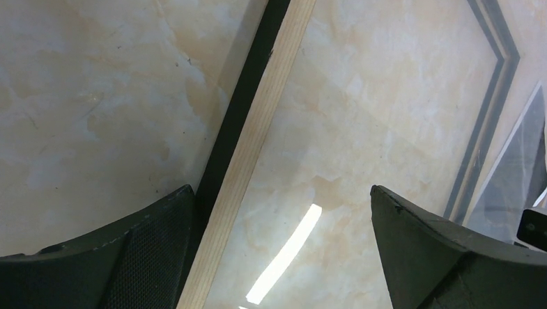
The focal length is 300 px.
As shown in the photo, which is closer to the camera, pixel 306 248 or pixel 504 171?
pixel 306 248

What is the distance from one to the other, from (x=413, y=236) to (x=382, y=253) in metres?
0.035

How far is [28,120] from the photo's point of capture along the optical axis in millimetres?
111

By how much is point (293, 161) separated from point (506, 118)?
0.394 metres

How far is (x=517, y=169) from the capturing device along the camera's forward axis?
49.8 cm

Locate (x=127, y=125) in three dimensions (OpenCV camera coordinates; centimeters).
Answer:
(-6.3, -1.2, 13.0)

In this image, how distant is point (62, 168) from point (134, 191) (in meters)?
0.029

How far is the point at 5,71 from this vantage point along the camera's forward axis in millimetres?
105

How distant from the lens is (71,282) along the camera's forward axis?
0.063 metres

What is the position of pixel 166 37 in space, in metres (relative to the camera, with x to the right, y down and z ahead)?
(-0.047, -0.051, 0.132)

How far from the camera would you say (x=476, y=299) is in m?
0.066

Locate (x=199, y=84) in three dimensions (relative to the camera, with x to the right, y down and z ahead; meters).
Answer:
(-0.035, -0.034, 0.145)

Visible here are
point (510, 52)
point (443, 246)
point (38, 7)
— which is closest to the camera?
point (443, 246)

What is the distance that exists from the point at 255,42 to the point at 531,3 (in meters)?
0.438

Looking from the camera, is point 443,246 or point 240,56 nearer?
point 443,246

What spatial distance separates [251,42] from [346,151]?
0.107 metres

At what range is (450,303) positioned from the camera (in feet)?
0.251

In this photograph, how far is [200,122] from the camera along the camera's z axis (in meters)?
0.149

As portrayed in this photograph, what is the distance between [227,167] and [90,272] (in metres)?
0.093

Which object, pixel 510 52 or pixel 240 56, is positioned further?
pixel 510 52

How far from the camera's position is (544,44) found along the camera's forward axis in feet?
1.484

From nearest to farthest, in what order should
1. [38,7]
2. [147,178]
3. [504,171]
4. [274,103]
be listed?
[38,7] < [147,178] < [274,103] < [504,171]

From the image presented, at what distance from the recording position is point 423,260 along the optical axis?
0.091 meters
